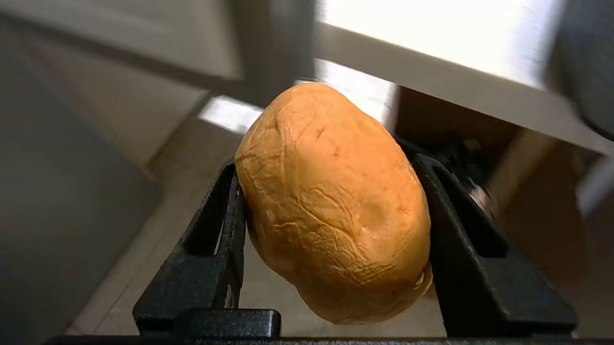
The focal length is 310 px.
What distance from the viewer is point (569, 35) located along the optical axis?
0.743 feet

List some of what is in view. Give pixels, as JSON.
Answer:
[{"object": "wrinkled potato", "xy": [331, 205]}]

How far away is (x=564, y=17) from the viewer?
9.31 inches

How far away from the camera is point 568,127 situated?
21.4cm

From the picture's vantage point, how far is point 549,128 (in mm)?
219

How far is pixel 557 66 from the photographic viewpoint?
0.22 metres

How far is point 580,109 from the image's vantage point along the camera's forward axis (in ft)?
0.68
